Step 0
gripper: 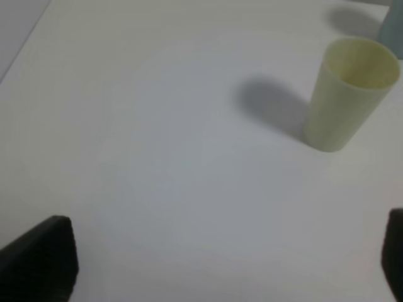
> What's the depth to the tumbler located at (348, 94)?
30.8 centimeters.
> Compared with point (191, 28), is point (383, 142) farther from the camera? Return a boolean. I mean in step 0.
False
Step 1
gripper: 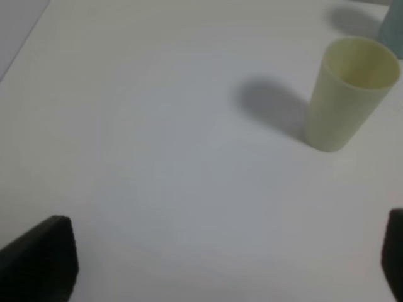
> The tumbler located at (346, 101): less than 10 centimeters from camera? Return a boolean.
False
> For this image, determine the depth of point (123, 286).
29.2 centimeters.
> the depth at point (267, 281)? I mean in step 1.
30.2 centimeters.
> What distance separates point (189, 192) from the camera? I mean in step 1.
34.9 centimeters.
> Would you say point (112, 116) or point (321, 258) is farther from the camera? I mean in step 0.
Point (112, 116).
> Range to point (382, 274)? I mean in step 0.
31.2 centimeters.
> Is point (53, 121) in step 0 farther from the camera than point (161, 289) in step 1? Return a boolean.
True
